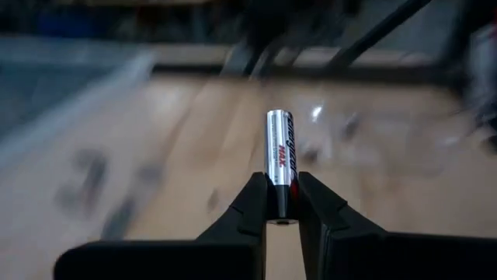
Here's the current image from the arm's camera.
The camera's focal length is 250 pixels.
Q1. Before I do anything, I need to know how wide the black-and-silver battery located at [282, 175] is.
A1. 1.3 centimetres

